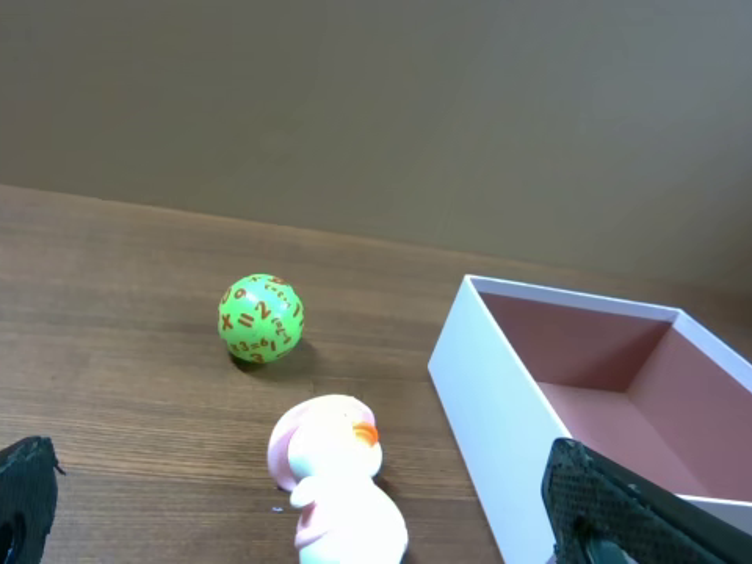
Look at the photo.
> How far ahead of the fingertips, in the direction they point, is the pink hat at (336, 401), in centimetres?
16.6 centimetres.
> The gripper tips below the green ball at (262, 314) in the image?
Yes.
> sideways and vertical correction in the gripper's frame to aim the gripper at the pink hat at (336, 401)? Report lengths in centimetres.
Right: 1.9 centimetres, down: 12.1 centimetres.
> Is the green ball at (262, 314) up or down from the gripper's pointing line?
Down.
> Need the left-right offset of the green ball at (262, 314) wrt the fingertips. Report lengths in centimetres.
Left: 2.9 centimetres.
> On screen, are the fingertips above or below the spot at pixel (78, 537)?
Above.
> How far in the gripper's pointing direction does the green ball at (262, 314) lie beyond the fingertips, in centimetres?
23.6 centimetres.
